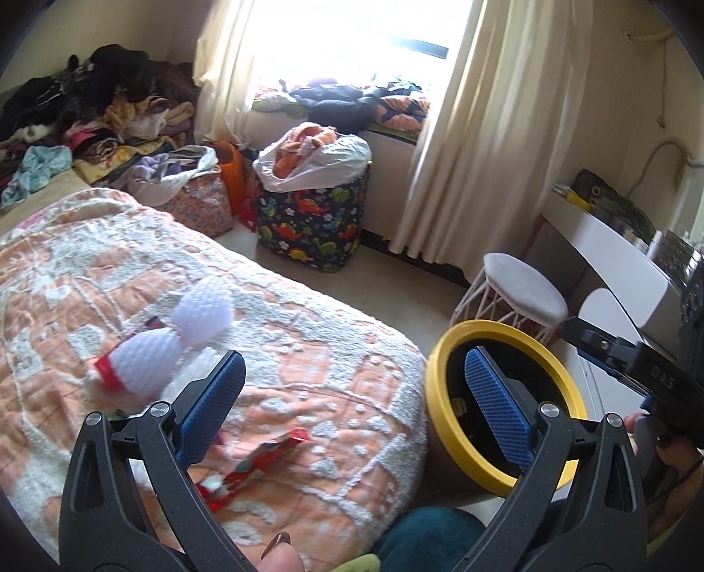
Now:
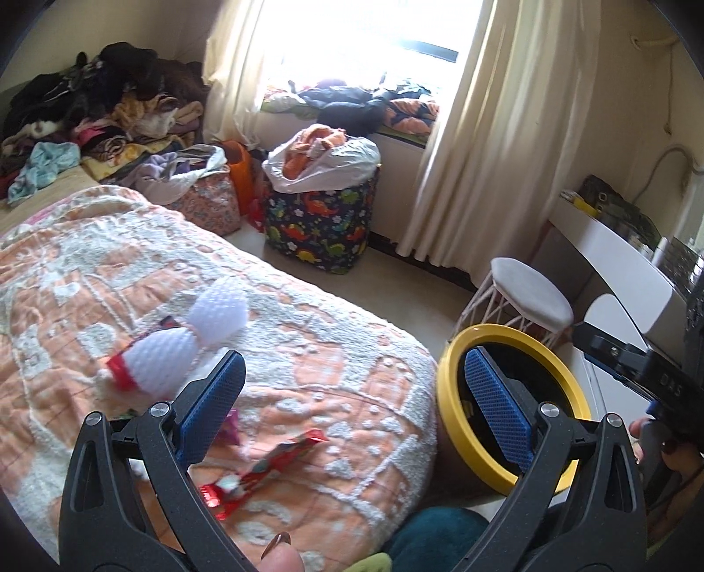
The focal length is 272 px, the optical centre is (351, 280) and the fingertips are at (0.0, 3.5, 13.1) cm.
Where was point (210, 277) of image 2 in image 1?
[196, 277]
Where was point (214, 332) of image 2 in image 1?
[198, 332]
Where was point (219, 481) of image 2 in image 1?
[204, 480]
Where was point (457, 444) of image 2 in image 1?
[446, 443]
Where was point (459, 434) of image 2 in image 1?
[448, 432]
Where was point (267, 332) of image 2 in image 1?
[253, 331]
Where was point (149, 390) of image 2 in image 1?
[134, 390]
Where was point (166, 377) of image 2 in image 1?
[150, 377]
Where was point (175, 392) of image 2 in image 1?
[163, 392]
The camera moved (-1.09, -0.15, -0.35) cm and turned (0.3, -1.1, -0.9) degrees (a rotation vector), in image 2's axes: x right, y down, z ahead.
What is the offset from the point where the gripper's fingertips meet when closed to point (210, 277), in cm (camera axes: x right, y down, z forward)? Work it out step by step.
Match in image 1: (196, 277)
Lens distortion: too large to triangulate
Depth by eye ≈ 31.4 cm
Right of the camera ≈ -18.1 cm
Down from the camera ≈ -0.3 cm
Offset = (right, down, depth) − fingertips = (-18.1, -0.3, 31.4) − (0.0, 3.5, 13.1) = (-18.1, -3.8, 18.3) cm
Between the fingers? no
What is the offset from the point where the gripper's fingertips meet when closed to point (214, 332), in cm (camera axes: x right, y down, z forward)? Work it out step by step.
Match in image 1: (198, 332)
Lens distortion: too large to triangulate
Depth by eye ≈ 22.4 cm
Right of the camera ≈ -12.6 cm
Down from the camera ≈ 4.8 cm
Offset = (right, down, depth) − fingertips = (-12.6, 4.8, 22.4) − (0.0, 3.5, 13.1) = (-12.6, 1.3, 9.3) cm
Between the fingers? no
